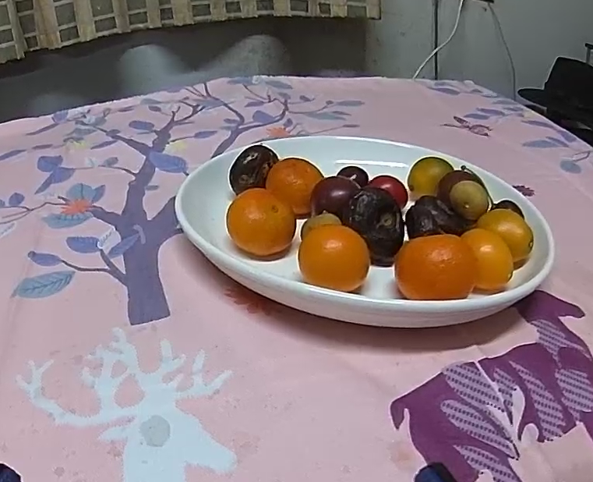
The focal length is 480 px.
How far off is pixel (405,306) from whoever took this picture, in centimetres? 21.0 centimetres
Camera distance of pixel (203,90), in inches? 25.8 inches
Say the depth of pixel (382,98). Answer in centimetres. 66.6 centimetres
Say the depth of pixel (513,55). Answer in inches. 50.0 inches
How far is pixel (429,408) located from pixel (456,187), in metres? 0.162 metres
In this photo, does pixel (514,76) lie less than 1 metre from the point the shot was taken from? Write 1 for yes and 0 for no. 0
